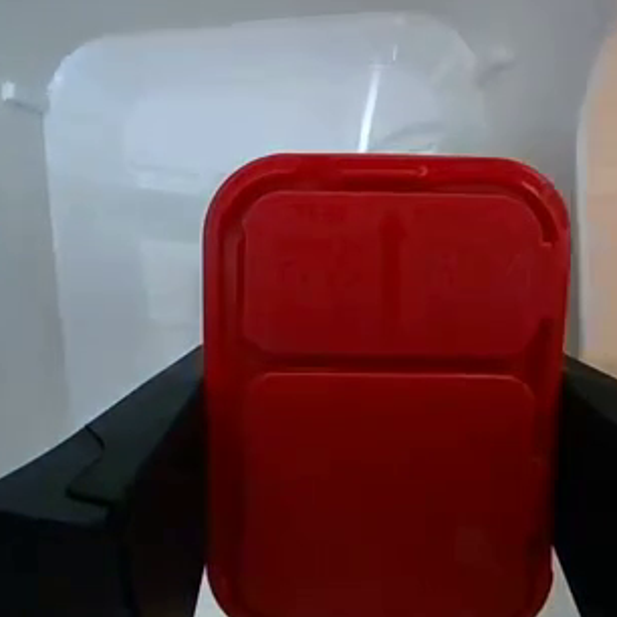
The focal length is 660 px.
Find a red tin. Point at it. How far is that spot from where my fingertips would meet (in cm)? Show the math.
Where the fingertips would meet: at (362, 382), depth ≈ 11.0 cm
Red tin: at (382, 384), depth ≈ 8.1 cm
Ahead = object depth - fingertip depth = 8.1 - 11.0 = -2.9 cm
Right of the fingertips ≈ 0.0 cm
Down from the fingertips ≈ -0.5 cm
Total distance = sqrt(ahead^2 + right^2 + down^2) = sqrt((-2.9)^2 + 0.0^2 + (-0.5)^2) = 2.9 cm
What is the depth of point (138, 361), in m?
0.190
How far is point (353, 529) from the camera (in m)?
0.083
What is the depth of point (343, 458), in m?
0.082
